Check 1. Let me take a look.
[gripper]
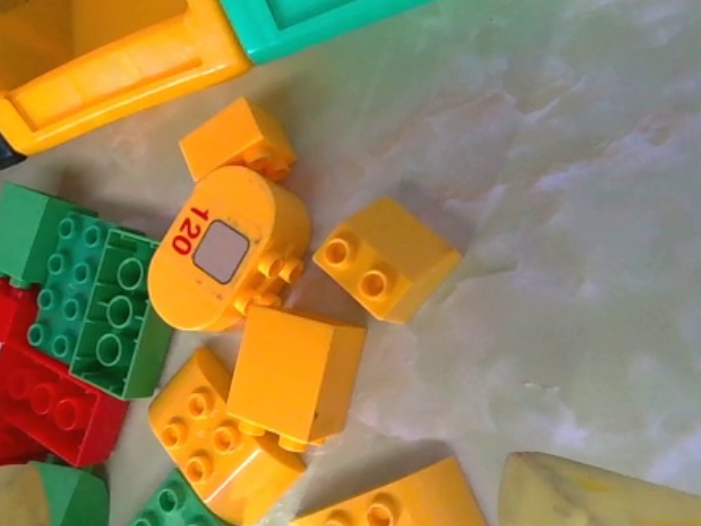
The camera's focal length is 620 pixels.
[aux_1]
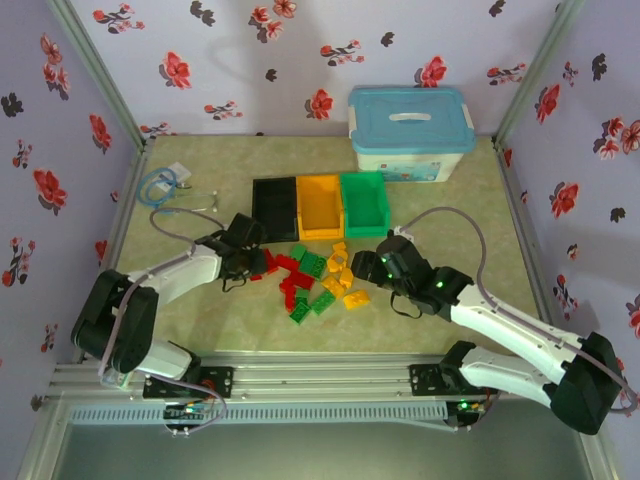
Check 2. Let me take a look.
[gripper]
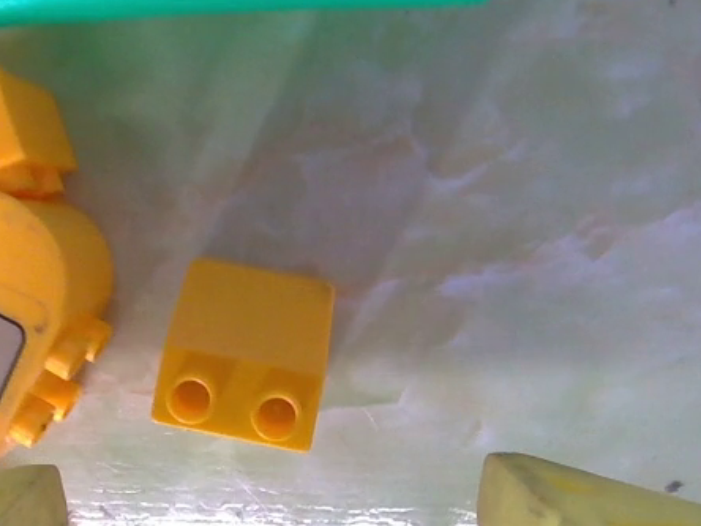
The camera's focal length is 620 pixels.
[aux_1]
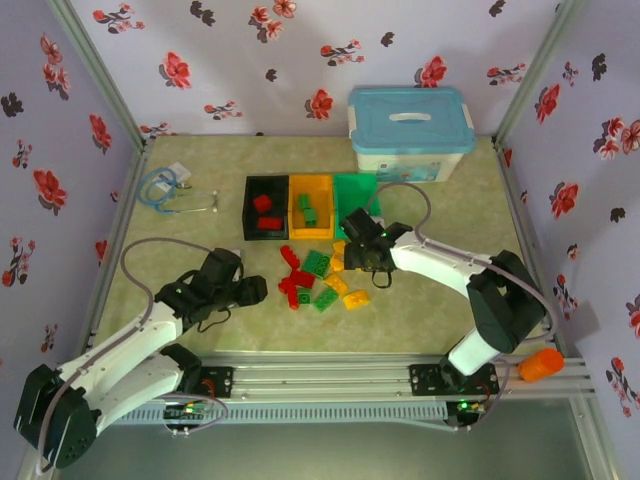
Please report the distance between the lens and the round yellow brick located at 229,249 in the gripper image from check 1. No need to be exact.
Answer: 0.22 m
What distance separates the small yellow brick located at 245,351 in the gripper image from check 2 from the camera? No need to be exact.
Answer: 0.12 m
